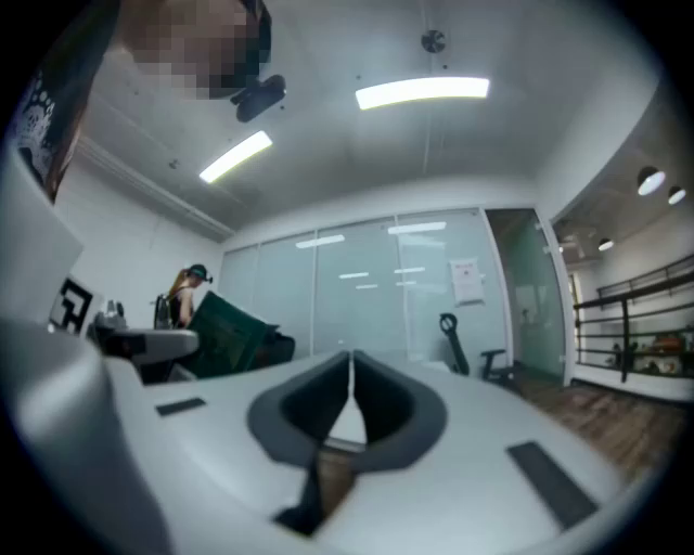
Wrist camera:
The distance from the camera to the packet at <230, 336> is 0.5 ft.
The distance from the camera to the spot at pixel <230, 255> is 9.3 ft.
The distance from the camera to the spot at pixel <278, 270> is 7.5 ft.
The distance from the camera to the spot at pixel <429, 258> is 5.6 ft.
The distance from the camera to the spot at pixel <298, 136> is 6.5 ft.
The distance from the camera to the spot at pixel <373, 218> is 6.7 ft.
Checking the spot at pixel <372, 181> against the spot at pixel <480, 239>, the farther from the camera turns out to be the spot at pixel <372, 181>.
